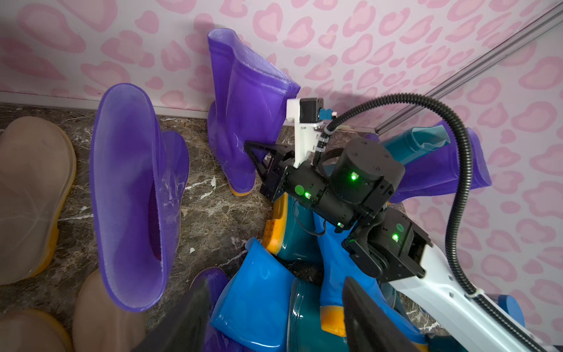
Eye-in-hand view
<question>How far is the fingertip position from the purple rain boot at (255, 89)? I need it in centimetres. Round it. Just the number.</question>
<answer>25</answer>
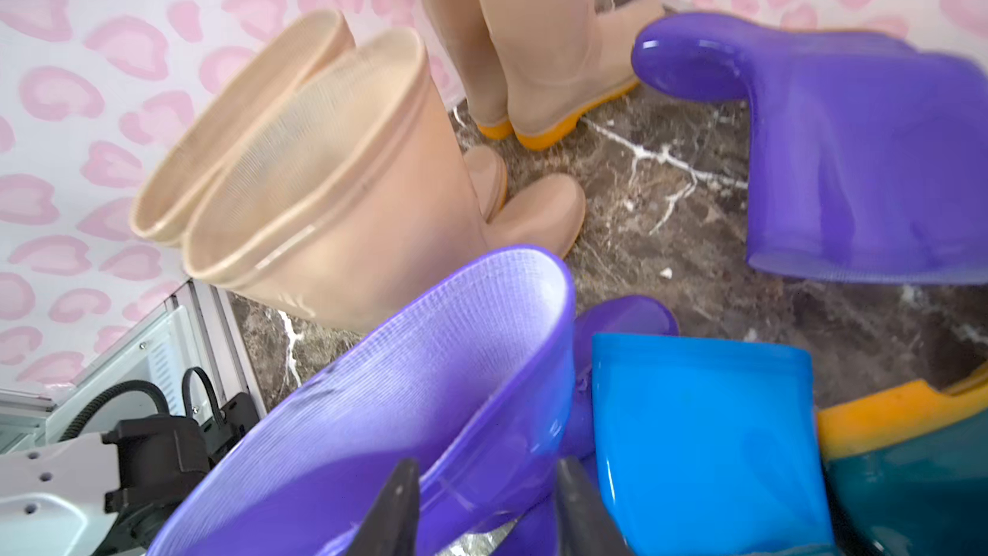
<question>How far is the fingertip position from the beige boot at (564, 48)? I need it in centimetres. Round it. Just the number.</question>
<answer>41</answer>
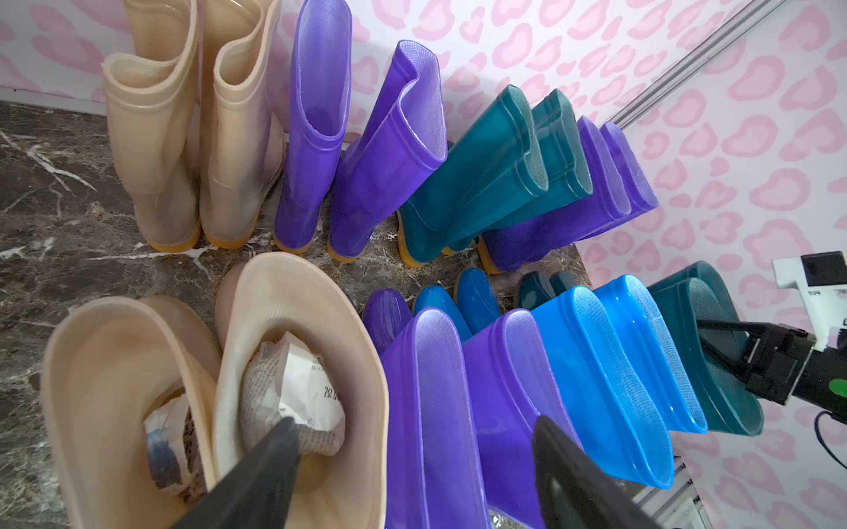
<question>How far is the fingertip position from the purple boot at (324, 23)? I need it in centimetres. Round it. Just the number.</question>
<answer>31</answer>
